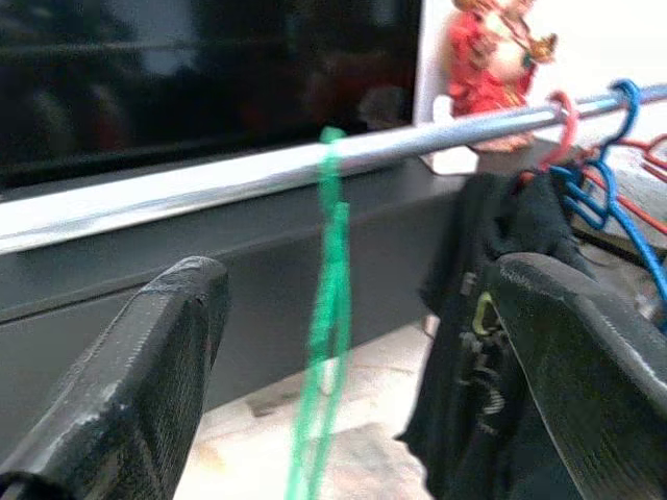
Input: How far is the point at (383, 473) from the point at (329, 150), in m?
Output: 0.886
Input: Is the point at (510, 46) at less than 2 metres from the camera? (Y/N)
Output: Y
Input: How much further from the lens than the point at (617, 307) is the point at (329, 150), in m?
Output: 0.177
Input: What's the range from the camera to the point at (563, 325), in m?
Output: 0.073
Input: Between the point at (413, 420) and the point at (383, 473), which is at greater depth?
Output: point at (383, 473)
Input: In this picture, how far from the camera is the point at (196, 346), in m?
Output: 0.075
